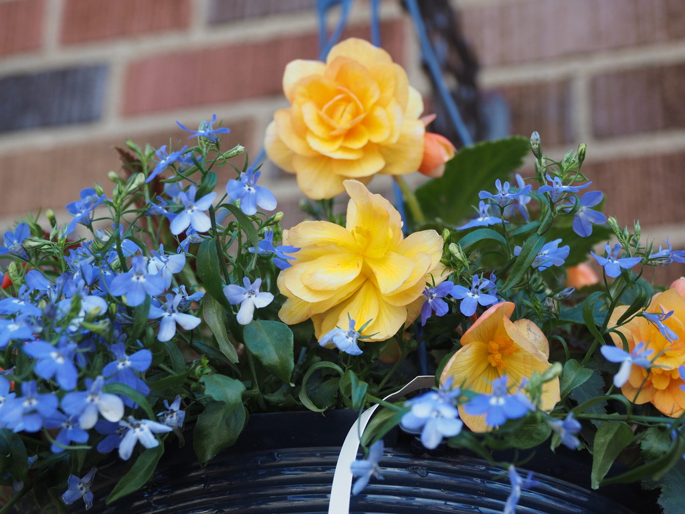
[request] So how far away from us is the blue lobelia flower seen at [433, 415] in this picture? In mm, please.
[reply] Roughly 355 mm from the viewpoint.
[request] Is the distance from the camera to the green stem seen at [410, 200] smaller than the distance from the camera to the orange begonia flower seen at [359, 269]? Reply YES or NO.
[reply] NO
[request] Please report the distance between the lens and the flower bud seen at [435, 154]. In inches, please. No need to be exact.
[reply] 20 in.
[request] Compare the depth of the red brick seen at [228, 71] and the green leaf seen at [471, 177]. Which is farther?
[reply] The red brick, I'd say.
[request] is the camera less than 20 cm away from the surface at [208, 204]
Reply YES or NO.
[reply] NO
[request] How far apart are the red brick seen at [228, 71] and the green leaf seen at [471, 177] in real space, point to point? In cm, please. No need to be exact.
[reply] Best guess: 28 cm.
